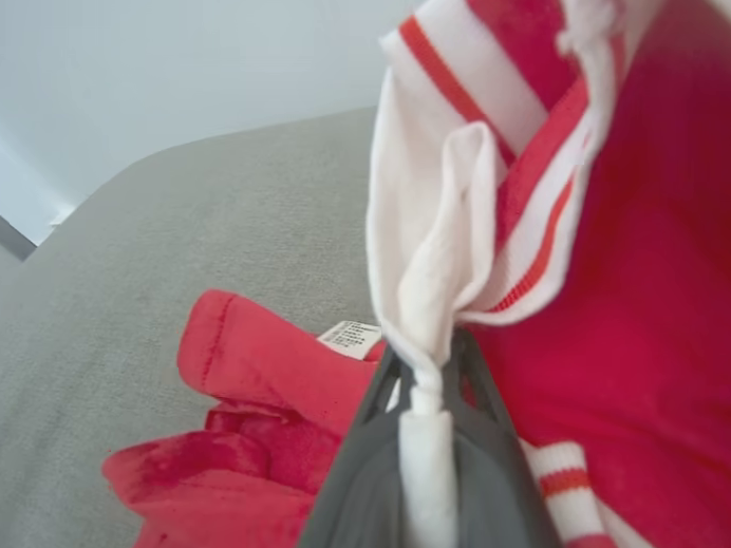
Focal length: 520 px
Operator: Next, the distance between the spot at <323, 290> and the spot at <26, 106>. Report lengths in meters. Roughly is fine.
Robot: 0.93 meters
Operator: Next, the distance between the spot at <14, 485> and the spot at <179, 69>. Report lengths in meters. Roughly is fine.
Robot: 0.62 meters
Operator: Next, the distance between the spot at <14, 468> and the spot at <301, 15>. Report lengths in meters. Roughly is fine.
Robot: 0.56 meters
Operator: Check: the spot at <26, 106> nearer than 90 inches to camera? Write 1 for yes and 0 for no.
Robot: 1
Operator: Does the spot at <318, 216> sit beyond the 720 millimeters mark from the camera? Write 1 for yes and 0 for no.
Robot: 0
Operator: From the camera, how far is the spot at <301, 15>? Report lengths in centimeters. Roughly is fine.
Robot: 67 centimeters
